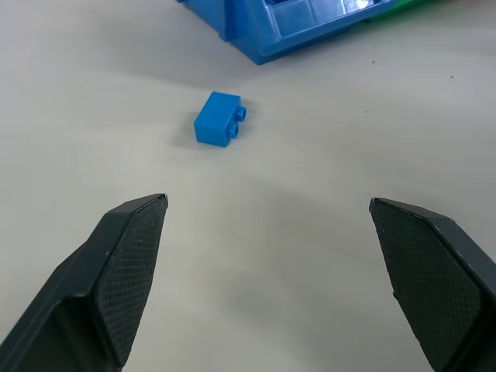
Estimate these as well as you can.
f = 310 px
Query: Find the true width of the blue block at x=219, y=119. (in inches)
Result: About 1.0 inches, judging by the image.
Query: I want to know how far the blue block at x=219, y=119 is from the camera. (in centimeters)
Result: Somewhere near 18.3 centimeters.
